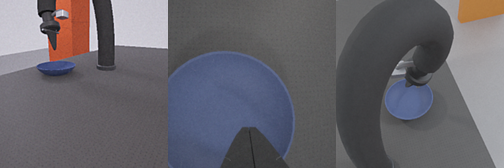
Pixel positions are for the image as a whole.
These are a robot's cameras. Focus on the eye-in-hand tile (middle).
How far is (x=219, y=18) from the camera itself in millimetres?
231

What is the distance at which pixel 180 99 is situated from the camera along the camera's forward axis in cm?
18.8

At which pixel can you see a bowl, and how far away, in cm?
[219, 112], 20.9 cm

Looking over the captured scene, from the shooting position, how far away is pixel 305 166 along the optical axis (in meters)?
0.241

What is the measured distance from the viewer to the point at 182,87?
7.30 inches

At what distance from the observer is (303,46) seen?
0.880 feet

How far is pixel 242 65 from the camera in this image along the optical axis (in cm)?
20.6

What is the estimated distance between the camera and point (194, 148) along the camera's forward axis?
19.0 centimetres

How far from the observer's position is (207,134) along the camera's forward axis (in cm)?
20.1
